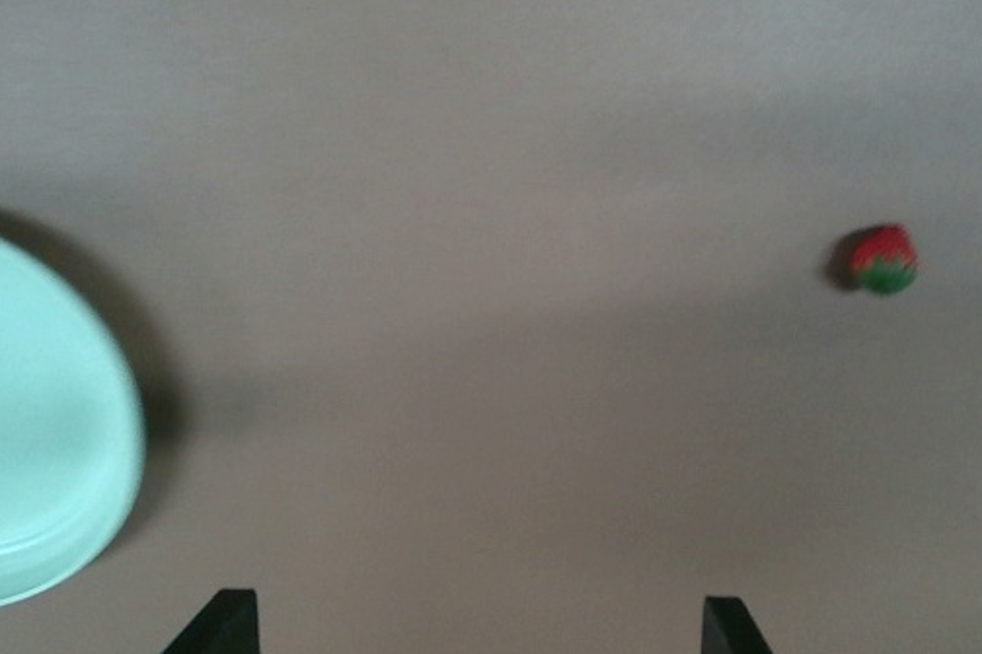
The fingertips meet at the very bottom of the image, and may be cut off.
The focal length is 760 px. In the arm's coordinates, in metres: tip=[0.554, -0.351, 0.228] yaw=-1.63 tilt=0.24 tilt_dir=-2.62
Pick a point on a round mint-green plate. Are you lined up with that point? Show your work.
Round mint-green plate: at (22, 433)
Going straight down, the gripper lands at: (447, 350)
Error right in the picture ≈ -0.205 m
Error up in the picture ≈ -0.028 m
Picture right, in the arm's axes = (cos(yaw), sin(yaw)) = (cos(-1.63), sin(-1.63)) = (-0.059, -0.998)
Picture up, in the arm's axes = (-sin(yaw), cos(yaw)) = (0.998, -0.059)
Move = error right · picture right + error up · picture up = -0.205 · (-0.059, -0.998) + (-0.028) · (0.998, -0.059) = (-0.016, 0.206) m
Target = tip + move = (0.554, -0.351) + (-0.016, 0.206) = (0.538, -0.145) m
Length of the move = √((-0.016)² + 0.206²) = 0.207 m
Lined up (within 0.02 m)? 0.207 ≥ 0.02, so no
